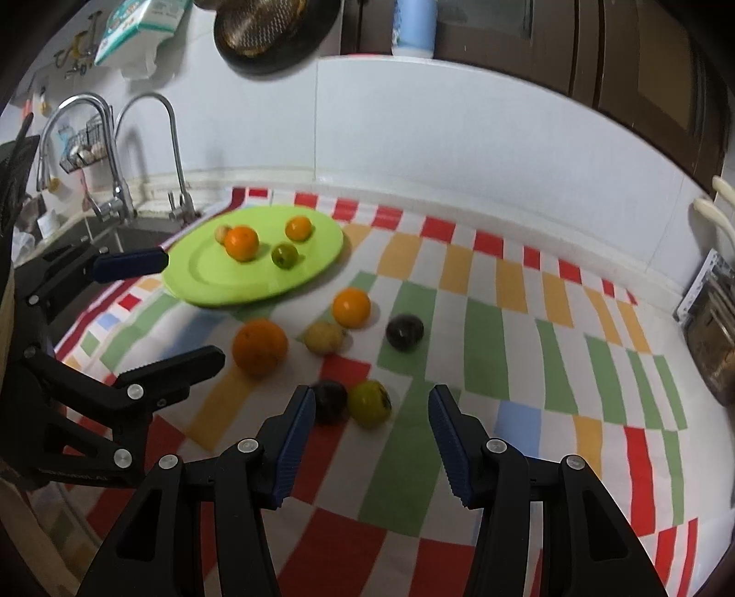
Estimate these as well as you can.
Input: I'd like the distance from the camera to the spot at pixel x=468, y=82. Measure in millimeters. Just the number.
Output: 251
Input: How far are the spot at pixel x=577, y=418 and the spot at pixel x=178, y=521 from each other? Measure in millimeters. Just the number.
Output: 255
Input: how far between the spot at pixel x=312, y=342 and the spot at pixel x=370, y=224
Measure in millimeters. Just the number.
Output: 235
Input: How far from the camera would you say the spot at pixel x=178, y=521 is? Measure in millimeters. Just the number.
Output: 41
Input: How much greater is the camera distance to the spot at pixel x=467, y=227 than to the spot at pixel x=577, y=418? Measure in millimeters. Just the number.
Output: 195
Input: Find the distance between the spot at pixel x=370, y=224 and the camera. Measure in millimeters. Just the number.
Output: 382
